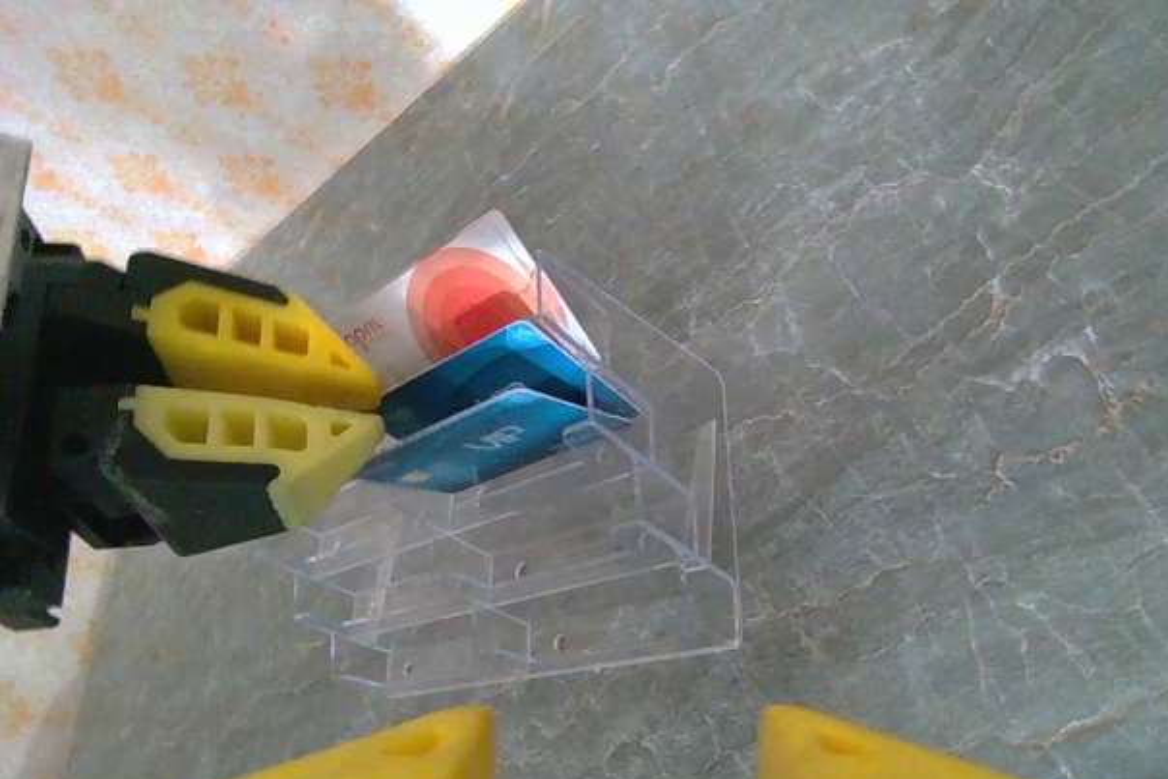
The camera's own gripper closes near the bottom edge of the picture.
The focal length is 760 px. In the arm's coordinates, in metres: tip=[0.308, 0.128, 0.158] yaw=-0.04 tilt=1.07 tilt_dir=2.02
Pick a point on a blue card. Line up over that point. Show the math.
Blue card: at (517, 356)
Going straight down, the gripper lands at: (992, 770)
Error right in the image ≈ -0.085 m
Error up in the image ≈ 0.114 m
Image right, in the arm's axes = (cos(yaw), sin(yaw)) = (cos(-0.04), sin(-0.04)) = (0.999, -0.040)
Image up, in the arm's axes = (-sin(yaw), cos(yaw)) = (0.040, 0.999)
Move = error right × image right + error up × image up = -0.085 × (0.999, -0.040) + 0.114 × (0.040, 0.999) = (-0.080, 0.117) m
Target = tip + move = (0.308, 0.128) + (-0.080, 0.117) = (0.228, 0.245) m
Length of the move = √((-0.080)² + 0.117²) = 0.142 m
Lined up before moving (within 0.02 m)? 0.142 ≥ 0.02, so no
